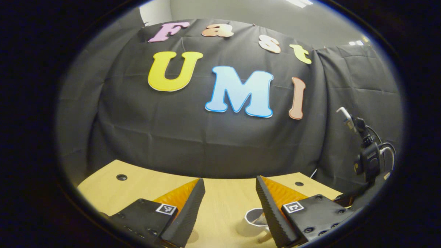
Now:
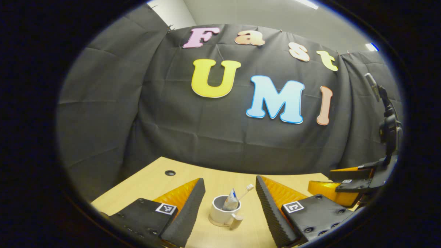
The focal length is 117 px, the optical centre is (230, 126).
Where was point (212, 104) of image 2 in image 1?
[168, 98]
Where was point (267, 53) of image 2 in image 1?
[234, 45]
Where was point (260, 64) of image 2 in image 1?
[224, 55]
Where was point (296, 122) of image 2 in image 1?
[264, 116]
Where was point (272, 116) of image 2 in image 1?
[236, 109]
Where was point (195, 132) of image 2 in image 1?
[149, 131]
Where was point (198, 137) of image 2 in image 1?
[152, 137]
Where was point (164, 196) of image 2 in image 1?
on the gripper
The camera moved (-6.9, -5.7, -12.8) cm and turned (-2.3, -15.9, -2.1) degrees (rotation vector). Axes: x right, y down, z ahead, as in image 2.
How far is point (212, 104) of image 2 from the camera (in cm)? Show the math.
Match in image 1: (168, 98)
Lens distortion: too large to triangulate
Estimated depth ≈ 85.5 cm
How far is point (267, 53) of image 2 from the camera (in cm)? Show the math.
Match in image 1: (234, 45)
Lens distortion: too large to triangulate
Estimated depth ≈ 75.9 cm
